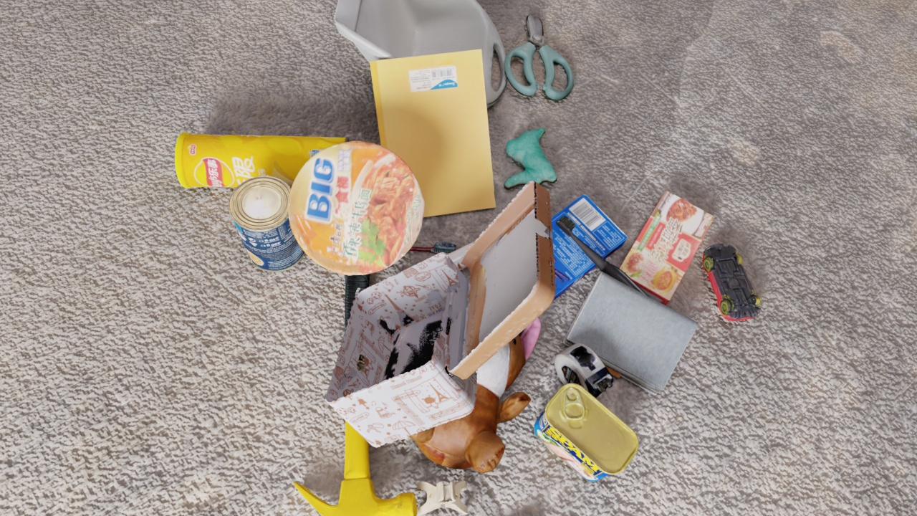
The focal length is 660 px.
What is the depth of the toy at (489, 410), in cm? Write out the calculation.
Edges: (418, 448), (540, 326)
Physical size ~ 19.2 cm
Size in the image = sqrt((540 - 418)**2 + (448 - 326)**2) = 173 px
Distance from the camera = focal length * physical size / size in the image = 660 * 19.2 / 173 = 73.2 cm
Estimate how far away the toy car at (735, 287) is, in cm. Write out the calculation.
Edges: (713, 244), (746, 319)
Physical size ~ 10.7 cm
Size in the image = sqrt((746 - 713)**2 + (319 - 244)**2) = 82 px
Distance from the camera = focal length * physical size / size in the image = 660 * 10.7 / 82 = 86.1 cm
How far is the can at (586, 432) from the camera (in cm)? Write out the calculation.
Edges: (548, 401), (625, 467)
Physical size ~ 11.2 cm
Size in the image = sqrt((625 - 548)**2 + (467 - 401)**2) = 101 px
Distance from the camera = focal length * physical size / size in the image = 660 * 11.2 / 101 = 73.2 cm
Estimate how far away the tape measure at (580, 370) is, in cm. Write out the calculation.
Edges: (564, 349), (599, 395)
Physical size ~ 6.7 cm
Size in the image = sqrt((599 - 564)**2 + (395 - 349)**2) = 58 px
Distance from the camera = focal length * physical size / size in the image = 660 * 6.7 / 58 = 76.2 cm
